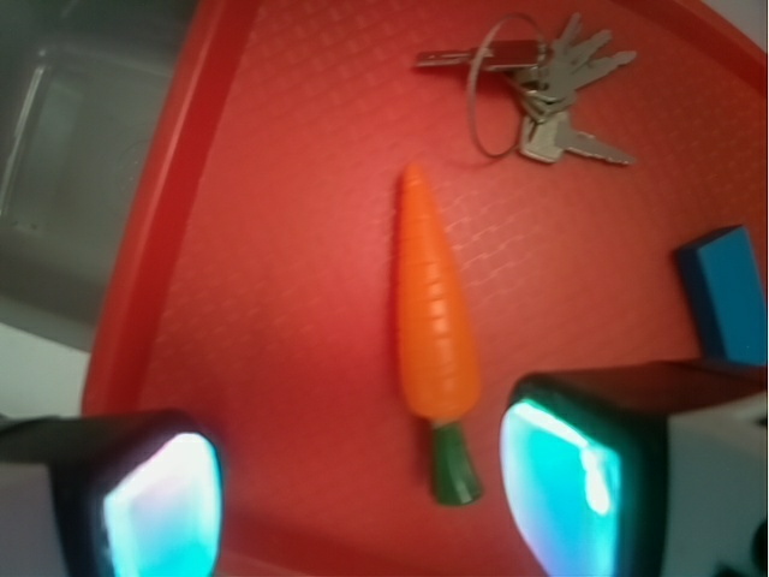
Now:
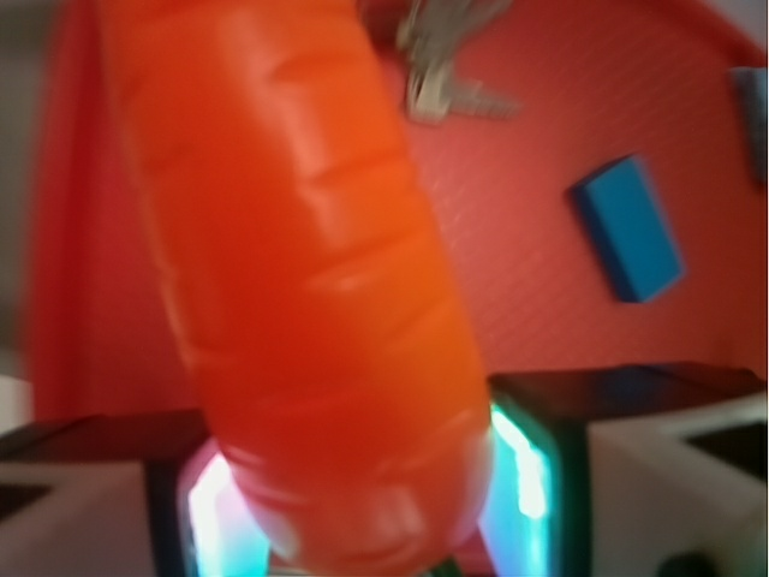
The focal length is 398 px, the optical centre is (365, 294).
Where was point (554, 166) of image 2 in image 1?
[661, 225]
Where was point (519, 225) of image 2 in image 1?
[620, 281]
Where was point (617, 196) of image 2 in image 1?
[723, 263]
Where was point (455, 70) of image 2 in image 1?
[571, 118]
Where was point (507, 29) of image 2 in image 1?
[625, 86]
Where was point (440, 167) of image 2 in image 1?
[545, 212]
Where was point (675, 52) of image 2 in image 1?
out of view
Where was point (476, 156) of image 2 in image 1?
[583, 206]
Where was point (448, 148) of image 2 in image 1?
[556, 194]
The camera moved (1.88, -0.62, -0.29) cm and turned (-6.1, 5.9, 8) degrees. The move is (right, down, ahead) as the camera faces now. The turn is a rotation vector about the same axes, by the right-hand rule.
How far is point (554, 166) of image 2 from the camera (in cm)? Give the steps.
Same point in image 1: (661, 225)
Lens distortion: too large to triangulate
Estimated depth ≈ 16.6 cm
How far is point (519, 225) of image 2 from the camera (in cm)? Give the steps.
Same point in image 1: (620, 281)
Lens distortion: too large to triangulate
Estimated depth ≈ 16.8 cm
